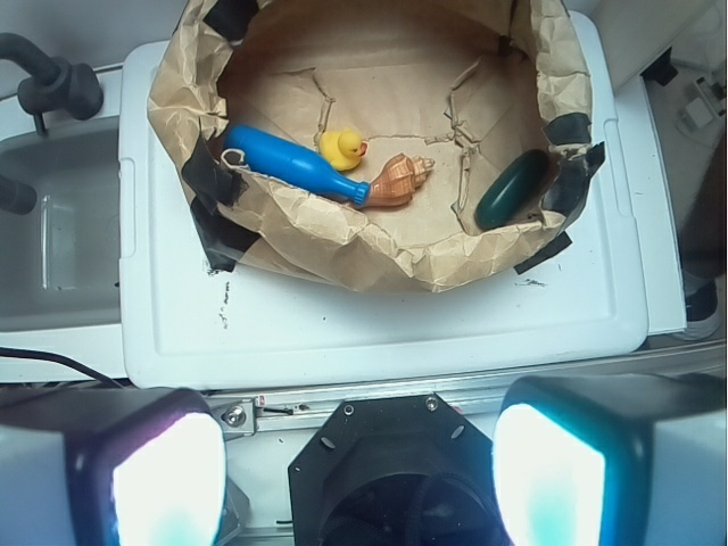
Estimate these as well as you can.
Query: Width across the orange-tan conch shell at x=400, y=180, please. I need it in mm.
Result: 31 millimeters
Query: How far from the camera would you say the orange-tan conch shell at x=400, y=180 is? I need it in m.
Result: 0.278 meters
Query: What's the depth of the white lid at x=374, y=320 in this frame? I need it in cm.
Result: 28.9 centimeters
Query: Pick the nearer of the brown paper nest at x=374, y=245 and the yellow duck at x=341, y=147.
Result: the brown paper nest
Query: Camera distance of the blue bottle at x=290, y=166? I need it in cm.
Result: 27.4 centimeters
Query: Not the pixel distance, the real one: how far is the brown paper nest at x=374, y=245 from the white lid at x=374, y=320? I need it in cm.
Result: 11.2 centimeters
